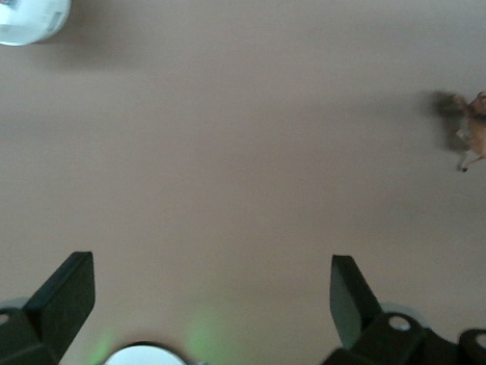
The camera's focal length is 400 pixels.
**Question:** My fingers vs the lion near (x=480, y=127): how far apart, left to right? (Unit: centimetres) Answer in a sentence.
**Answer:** To be in line with the lion near (x=480, y=127), the fingertips should slide 30.5 centimetres to the right.

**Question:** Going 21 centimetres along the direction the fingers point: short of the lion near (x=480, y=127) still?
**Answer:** Yes

